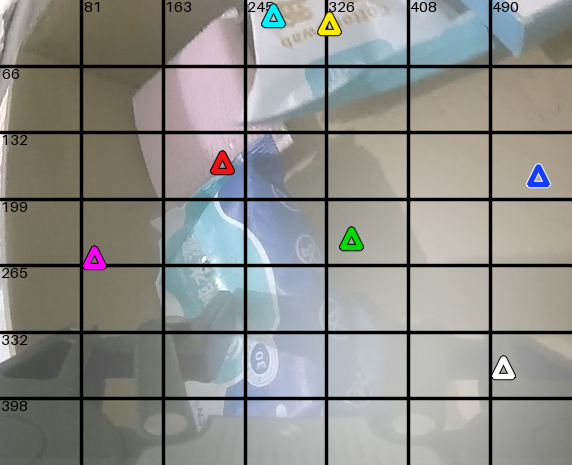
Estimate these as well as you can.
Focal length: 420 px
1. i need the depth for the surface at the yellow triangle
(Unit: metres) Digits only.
0.147
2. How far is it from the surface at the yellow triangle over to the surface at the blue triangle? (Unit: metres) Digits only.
0.098
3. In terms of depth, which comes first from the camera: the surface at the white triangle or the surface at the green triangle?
surface at the white triangle
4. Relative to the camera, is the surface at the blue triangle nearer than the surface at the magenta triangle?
Yep
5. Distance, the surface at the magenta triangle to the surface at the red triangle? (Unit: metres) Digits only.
0.074
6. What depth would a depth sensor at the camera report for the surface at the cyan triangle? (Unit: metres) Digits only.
0.153
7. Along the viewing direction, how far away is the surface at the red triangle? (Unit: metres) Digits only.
0.194
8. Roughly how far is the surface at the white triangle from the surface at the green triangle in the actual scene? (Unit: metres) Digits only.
0.115
